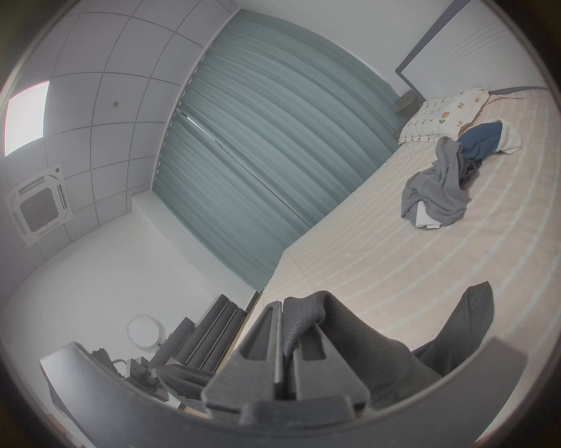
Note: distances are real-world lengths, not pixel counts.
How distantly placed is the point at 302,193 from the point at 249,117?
3.447 ft

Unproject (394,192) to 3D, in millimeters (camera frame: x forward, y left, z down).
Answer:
(637, -574, -158)

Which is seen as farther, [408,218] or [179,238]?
[179,238]

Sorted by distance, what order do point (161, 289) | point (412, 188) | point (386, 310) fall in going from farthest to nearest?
point (161, 289) > point (412, 188) > point (386, 310)

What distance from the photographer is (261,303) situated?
39.75 inches

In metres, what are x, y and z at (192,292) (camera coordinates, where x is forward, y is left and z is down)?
(2.170, 1.447, 1.124)

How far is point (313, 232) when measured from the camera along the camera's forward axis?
4.377ft

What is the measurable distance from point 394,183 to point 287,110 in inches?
49.82

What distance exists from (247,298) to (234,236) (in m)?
1.133

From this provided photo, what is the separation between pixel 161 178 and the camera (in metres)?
2.205

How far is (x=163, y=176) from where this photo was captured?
2.176 m

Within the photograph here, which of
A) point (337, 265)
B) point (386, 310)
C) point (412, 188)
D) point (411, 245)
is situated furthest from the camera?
point (337, 265)

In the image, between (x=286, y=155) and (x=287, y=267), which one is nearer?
(x=287, y=267)

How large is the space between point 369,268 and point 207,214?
2.265 meters

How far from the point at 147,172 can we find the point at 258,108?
2.226 m

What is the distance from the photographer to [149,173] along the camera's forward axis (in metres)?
2.106

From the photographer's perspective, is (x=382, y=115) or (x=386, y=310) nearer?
(x=386, y=310)

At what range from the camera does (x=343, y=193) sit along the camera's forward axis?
59.72 inches

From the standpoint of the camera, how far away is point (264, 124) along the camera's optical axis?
1.446m

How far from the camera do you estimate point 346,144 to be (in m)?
1.311

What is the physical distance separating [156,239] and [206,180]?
4.650ft

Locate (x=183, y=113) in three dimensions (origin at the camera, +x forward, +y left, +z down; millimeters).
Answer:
(1613, 1374, -1580)

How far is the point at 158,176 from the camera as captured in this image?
2.213 m
